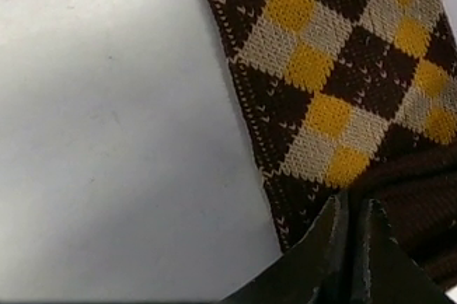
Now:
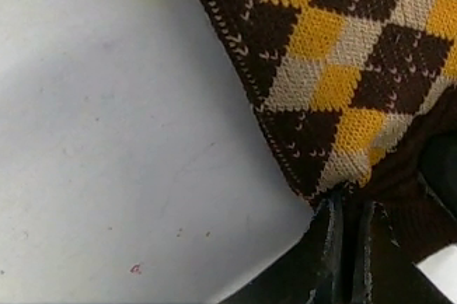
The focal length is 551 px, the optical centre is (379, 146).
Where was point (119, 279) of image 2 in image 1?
out of view
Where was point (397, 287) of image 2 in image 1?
on the gripper
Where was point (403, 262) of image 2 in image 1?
on the gripper
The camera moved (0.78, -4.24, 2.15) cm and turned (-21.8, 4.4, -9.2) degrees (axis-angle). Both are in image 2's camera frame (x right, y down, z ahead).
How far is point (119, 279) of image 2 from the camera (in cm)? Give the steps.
Match in image 1: out of view, so can't triangulate
Depth by eye ≈ 12.1 cm
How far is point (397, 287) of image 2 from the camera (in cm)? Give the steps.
Match in image 1: it moves with the camera, so can't triangulate
Depth by eye ≈ 8.7 cm
